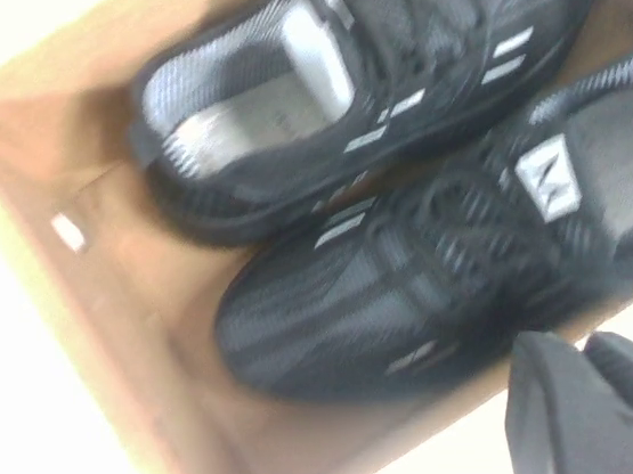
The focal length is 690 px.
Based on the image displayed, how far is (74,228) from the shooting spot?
338 millimetres

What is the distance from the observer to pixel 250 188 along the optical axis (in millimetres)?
315

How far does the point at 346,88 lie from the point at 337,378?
132 millimetres

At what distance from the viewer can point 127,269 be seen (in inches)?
14.92

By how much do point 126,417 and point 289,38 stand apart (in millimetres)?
181

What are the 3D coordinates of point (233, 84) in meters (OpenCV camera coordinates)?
(-0.041, -0.075, 0.339)

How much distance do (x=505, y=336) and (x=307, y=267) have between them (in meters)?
0.10

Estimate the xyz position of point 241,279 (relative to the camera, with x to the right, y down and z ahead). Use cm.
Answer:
(-3.8, 2.2, 34.8)

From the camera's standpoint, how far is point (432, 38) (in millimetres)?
298

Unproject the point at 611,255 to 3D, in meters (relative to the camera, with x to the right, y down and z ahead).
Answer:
(0.124, 0.008, 0.293)

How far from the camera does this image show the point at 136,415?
0.26 m

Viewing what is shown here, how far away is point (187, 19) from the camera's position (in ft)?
0.96

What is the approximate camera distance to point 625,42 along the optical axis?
355 mm

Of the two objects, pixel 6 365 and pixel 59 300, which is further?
pixel 6 365

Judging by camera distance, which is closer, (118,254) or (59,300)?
(59,300)

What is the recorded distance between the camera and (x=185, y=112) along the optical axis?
1.091ft

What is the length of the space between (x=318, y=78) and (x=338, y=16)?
4.2 cm

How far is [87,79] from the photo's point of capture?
0.952ft

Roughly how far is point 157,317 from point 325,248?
0.11 metres
